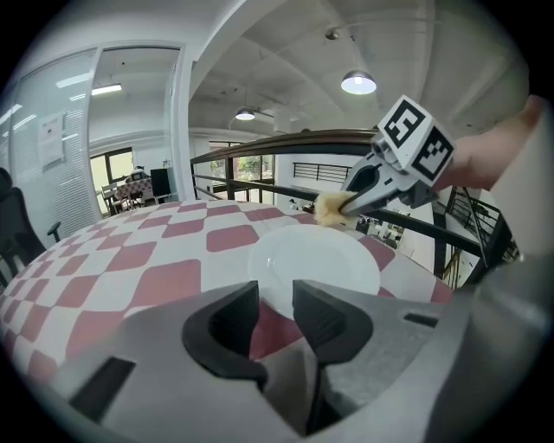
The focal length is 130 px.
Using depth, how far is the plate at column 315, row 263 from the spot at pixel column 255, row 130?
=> They're about 566 cm apart.
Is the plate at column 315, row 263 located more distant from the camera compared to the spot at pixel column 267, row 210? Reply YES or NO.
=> NO
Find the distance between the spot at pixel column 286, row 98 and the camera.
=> I'd say 356 cm.
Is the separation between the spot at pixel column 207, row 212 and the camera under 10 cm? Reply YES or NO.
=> NO
